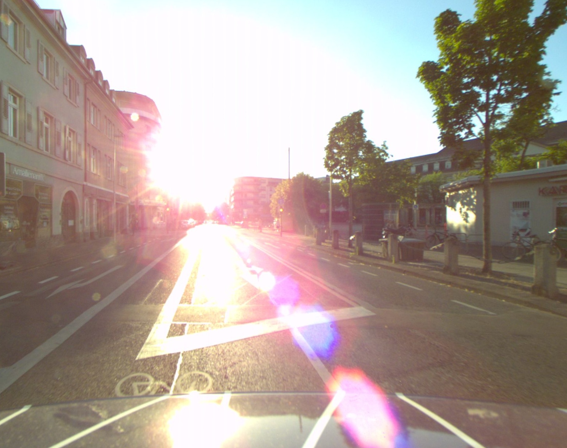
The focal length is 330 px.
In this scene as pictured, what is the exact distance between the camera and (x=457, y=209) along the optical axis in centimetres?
2500

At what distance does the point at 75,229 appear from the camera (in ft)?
63.5

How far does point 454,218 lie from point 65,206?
83.8 ft

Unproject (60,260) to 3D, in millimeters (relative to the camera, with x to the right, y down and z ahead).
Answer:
(-8878, 1460, 11911)

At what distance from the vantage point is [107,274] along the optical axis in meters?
9.98

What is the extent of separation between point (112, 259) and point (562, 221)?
69.0 ft

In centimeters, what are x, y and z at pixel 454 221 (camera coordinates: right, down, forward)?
(1138, -18, 2551)

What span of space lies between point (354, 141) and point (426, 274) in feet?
31.1

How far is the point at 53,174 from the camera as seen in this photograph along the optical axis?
626 inches

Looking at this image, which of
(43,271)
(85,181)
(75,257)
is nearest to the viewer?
(43,271)

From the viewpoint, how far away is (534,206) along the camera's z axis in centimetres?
1932

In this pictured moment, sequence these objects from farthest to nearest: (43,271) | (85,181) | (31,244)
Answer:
(85,181), (31,244), (43,271)

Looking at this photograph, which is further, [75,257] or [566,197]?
[566,197]

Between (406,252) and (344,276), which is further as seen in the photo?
(406,252)

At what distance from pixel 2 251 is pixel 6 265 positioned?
1.92m

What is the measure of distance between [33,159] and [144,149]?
35870 mm

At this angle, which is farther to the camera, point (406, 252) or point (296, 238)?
point (296, 238)

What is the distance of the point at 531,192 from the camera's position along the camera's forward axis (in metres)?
19.4

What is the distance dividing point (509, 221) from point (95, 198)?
83.8 ft

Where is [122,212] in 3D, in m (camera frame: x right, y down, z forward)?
(-16.21, -1.19, 31.05)

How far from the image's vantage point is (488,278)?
9.86m

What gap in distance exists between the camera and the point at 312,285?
8553 millimetres

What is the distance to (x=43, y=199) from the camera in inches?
617
